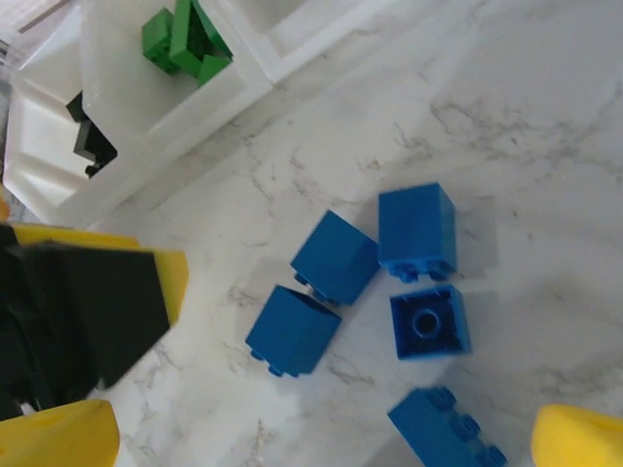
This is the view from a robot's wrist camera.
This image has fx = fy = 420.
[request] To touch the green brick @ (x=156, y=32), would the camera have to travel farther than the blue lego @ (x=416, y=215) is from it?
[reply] Yes
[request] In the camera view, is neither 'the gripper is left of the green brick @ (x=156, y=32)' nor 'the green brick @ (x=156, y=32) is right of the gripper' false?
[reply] No
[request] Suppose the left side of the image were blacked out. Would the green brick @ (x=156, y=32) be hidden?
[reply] Yes
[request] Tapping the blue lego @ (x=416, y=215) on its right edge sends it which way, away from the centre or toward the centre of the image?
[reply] Toward the centre
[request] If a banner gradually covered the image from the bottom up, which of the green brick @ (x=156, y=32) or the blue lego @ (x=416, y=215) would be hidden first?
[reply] The blue lego
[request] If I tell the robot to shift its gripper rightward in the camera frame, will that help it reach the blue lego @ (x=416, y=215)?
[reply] Yes
